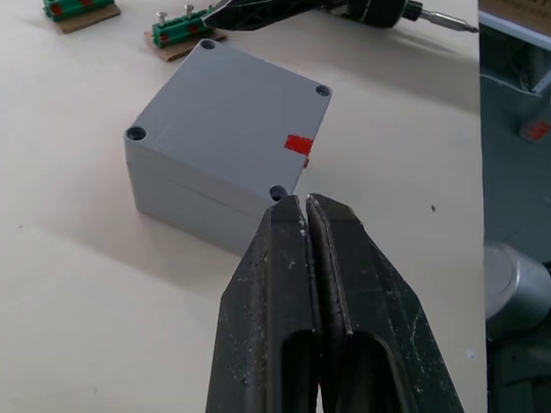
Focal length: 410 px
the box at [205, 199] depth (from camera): 17.2cm
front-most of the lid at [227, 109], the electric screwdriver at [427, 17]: The lid
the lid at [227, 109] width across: 7.0cm
